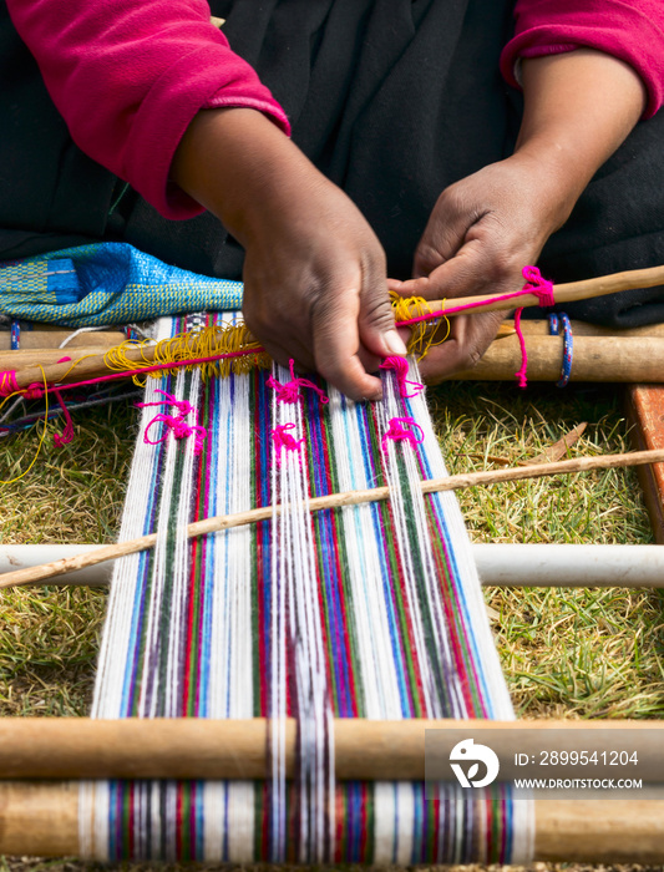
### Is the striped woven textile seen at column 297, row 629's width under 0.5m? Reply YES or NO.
YES

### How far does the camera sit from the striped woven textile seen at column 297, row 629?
0.592m

